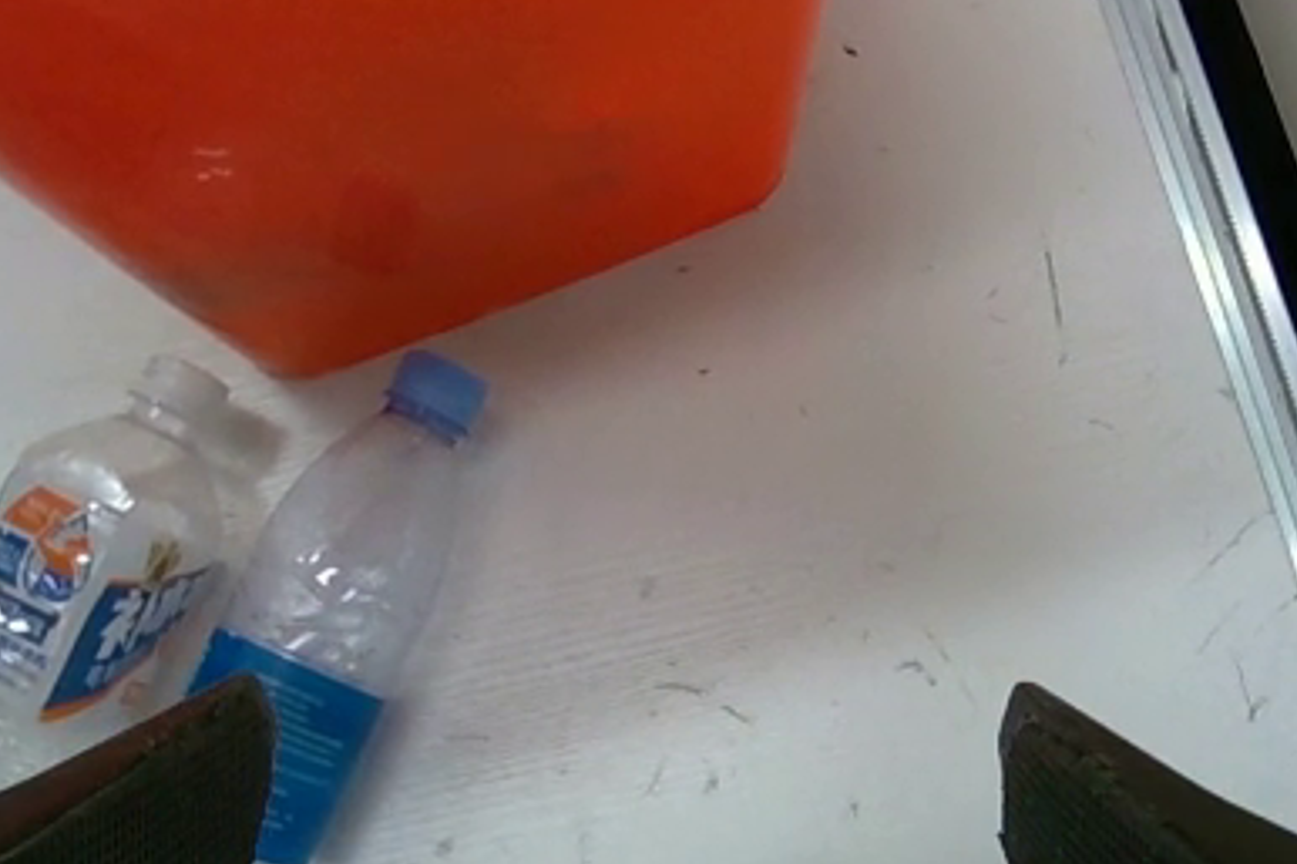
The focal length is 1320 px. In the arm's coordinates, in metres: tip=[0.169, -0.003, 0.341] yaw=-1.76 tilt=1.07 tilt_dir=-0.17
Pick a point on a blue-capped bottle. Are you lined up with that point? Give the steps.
Blue-capped bottle: at (337, 590)
Where the gripper would land if it went straight down: (701, 784)
Error right in the image ≈ -0.123 m
Error up in the image ≈ 0.063 m
Image right, in the arm's axes = (cos(yaw), sin(yaw)) = (cos(-1.76), sin(-1.76)) = (-0.188, -0.982)
Image up, in the arm's axes = (-sin(yaw), cos(yaw)) = (0.982, -0.188)
Move = error right × image right + error up × image up = -0.123 × (-0.188, -0.982) + 0.063 × (0.982, -0.188) = (0.085, 0.109) m
Target = tip + move = (0.169, -0.003) + (0.085, 0.109) = (0.254, 0.106) m
Distance to move = √(0.085² + 0.109²) = 0.138 m
Lined up (within 0.02 m)? 0.138 ≥ 0.02, so no
